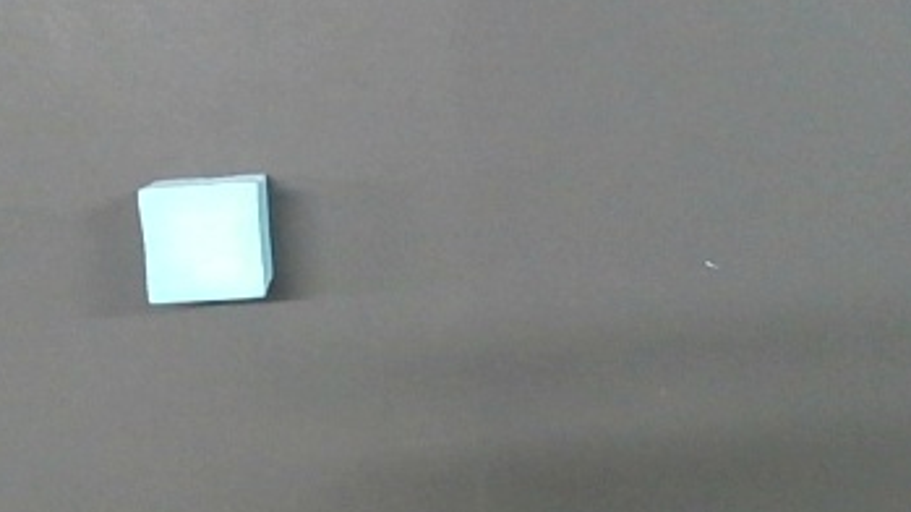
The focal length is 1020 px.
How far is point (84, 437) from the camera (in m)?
0.60
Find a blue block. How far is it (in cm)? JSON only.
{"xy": [207, 244], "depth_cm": 51.3}
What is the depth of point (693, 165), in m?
0.56
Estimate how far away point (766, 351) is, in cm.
58.3
